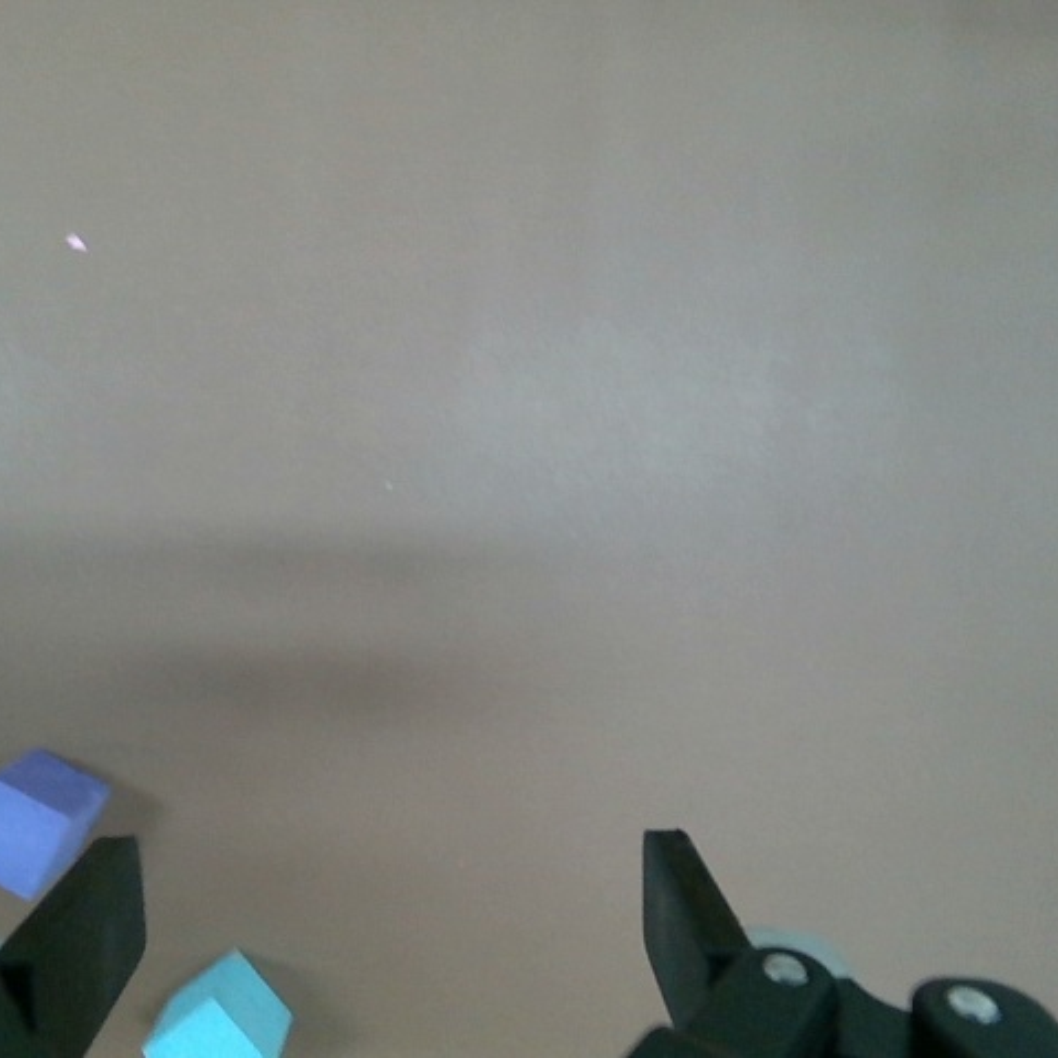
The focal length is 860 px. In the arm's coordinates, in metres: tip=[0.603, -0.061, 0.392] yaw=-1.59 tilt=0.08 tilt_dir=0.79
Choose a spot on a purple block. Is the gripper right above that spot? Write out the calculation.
Purple block: at (36, 810)
Spot straight below the gripper: (462, 586)
Gap right in the image ≈ -0.261 m
Gap up in the image ≈ -0.130 m
Image right, in the arm's axes = (cos(yaw), sin(yaw)) = (cos(-1.59), sin(-1.59)) = (-0.019, -1.000)
Image up, in the arm's axes = (-sin(yaw), cos(yaw)) = (1.000, -0.019)
Move = gap right × image right + gap up × image up = -0.261 × (-0.019, -1.000) + (-0.130) × (1.000, -0.019) = (-0.125, 0.263) m
New position = tip + move = (0.603, -0.061) + (-0.125, 0.263) = (0.478, 0.202) m
Distance to move = √((-0.125)² + 0.263²) = 0.291 m
Lined up (within 0.02 m)? 0.291 ≥ 0.02, so no
